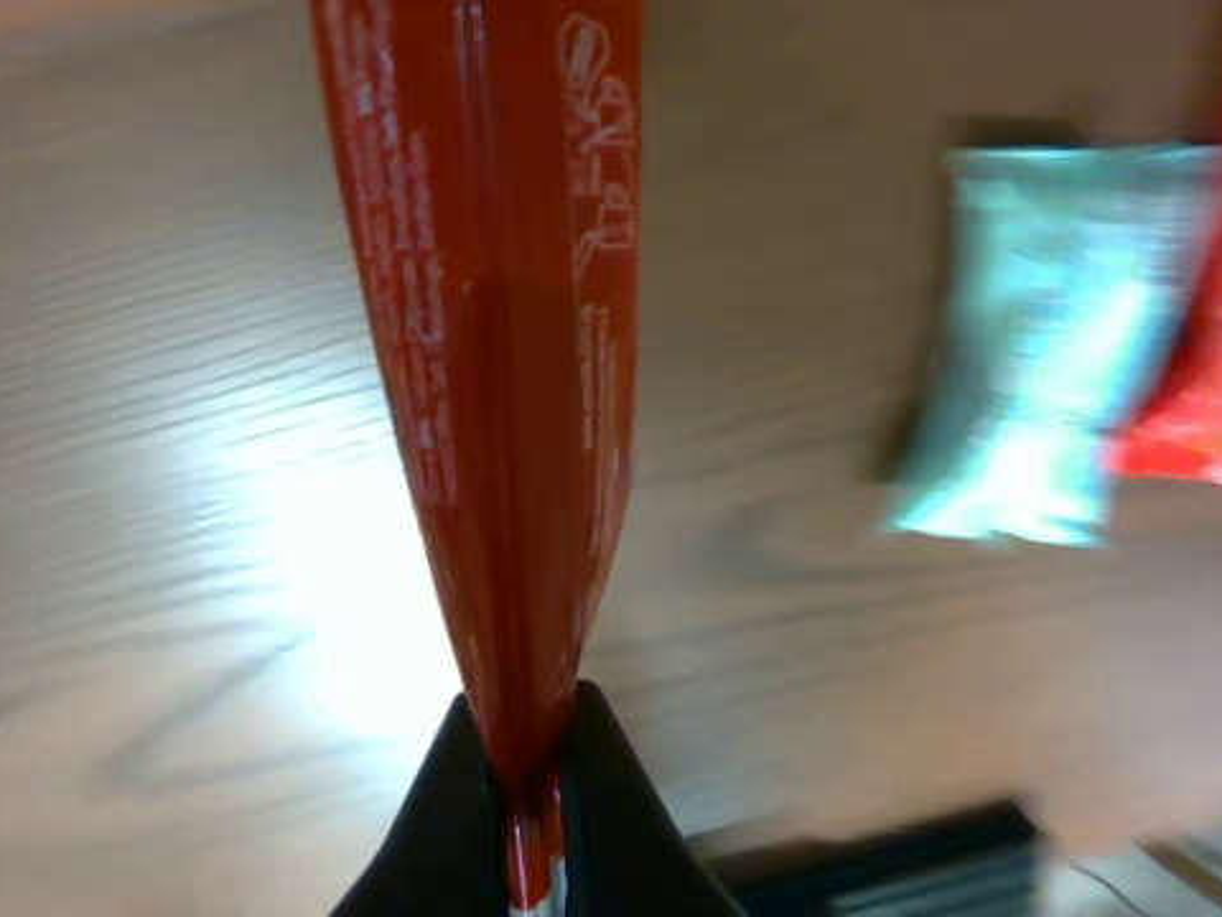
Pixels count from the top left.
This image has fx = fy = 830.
How long does the green packet at (1083, 220) measure from end to end? Use meters. Just the number. Answer: 0.126
For the green packet at (1083, 220), is its width over 0.1 m? Answer: No.
